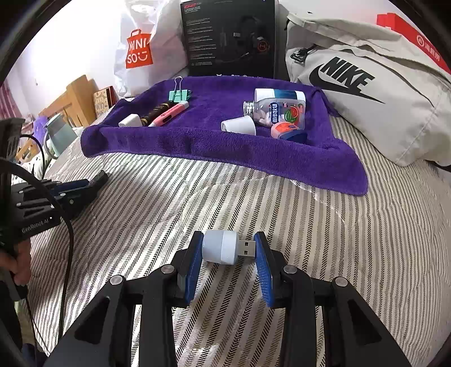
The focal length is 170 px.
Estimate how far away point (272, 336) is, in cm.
8.2
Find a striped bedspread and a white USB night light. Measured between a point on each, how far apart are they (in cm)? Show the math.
Striped bedspread: pixel (366, 254), depth: about 10.7 cm
White USB night light: pixel (225, 247), depth: about 10.5 cm
Offset across the image: about 12.2 cm
Depth offset = 10.7 - 10.5 = 0.2 cm
Total distance = sqrt(offset across the image^2 + depth offset^2) = sqrt(12.2^2 + 0.2^2) = 12.2 cm
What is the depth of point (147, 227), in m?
0.140
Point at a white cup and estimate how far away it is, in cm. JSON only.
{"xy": [239, 126], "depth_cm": 17.4}
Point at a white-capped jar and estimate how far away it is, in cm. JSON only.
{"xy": [279, 94], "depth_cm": 21.5}
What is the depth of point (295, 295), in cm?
5.9
